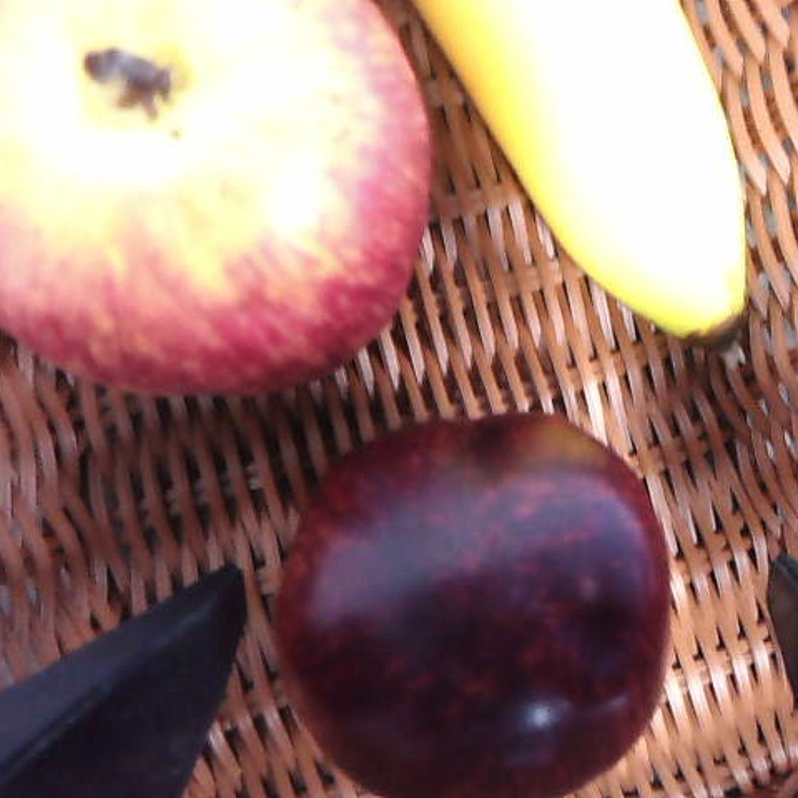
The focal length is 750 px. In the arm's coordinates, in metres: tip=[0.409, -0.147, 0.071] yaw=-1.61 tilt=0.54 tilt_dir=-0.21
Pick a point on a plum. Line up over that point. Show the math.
Plum: at (476, 602)
Where the gripper would land: (515, 581)
Gap right in the picture ≈ -0.008 m
Gap up in the picture ≈ -0.001 m
Picture right, in the arm's axes = (cos(yaw), sin(yaw)) = (cos(-1.61), sin(-1.61)) = (-0.039, -0.999)
Picture up, in the arm's axes = (-sin(yaw), cos(yaw)) = (0.999, -0.039)
Move = gap right × picture right + gap up × picture up = -0.008 × (-0.039, -0.999) + (-0.001) × (0.999, -0.039) = (-0.001, 0.008) m
New position = tip + move = (0.409, -0.147) + (-0.001, 0.008) = (0.408, -0.139) m
Length of the move = √((-0.001)² + 0.008²) = 0.008 m
Lined up before moving (within 0.02 m)? 0.008 < 0.02, so yes
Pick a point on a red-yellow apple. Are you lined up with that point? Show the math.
Red-yellow apple: at (182, 183)
Where the gripper would land: (515, 581)
Gap right in the picture ≈ -0.044 m
Gap up in the picture ≈ 0.049 m
Picture right, in the arm's axes = (cos(yaw), sin(yaw)) = (cos(-1.61), sin(-1.61)) = (-0.039, -0.999)
Picture up, in the arm's axes = (-sin(yaw), cos(yaw)) = (0.999, -0.039)
Move = gap right × picture right + gap up × picture up = -0.044 × (-0.039, -0.999) + 0.049 × (0.999, -0.039) = (0.051, 0.042) m
New position = tip + move = (0.409, -0.147) + (0.051, 0.042) = (0.460, -0.105) m
Length of the move = √(0.051² + 0.042²) = 0.066 m
Lined up (within 0.02 m)? 0.066 ≥ 0.02, so no
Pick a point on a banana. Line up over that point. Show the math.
Banana: at (605, 150)
Where the gripper would land: (515, 581)
Gap right in the picture ≈ 0.015 m
Gap up in the picture ≈ 0.073 m
Picture right, in the arm's axes = (cos(yaw), sin(yaw)) = (cos(-1.61), sin(-1.61)) = (-0.039, -0.999)
Picture up, in the arm's axes = (-sin(yaw), cos(yaw)) = (0.999, -0.039)
Move = gap right × picture right + gap up × picture up = 0.015 × (-0.039, -0.999) + 0.073 × (0.999, -0.039) = (0.072, -0.018) m
New position = tip + move = (0.409, -0.147) + (0.072, -0.018) = (0.481, -0.165) m
Length of the move = √(0.072² + (-0.018)²) = 0.074 m
Lined up before moving (within 0.02 m)? 0.074 ≥ 0.02, so no
